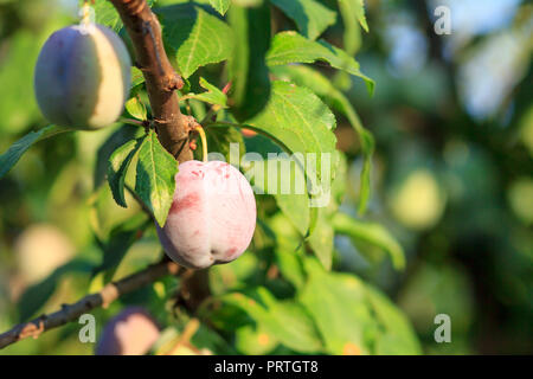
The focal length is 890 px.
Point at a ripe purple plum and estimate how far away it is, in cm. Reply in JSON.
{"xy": [209, 214], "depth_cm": 34.7}
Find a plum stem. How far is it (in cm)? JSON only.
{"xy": [203, 142], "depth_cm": 35.3}
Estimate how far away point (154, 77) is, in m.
0.327
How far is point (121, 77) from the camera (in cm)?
31.7
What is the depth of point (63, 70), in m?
0.312
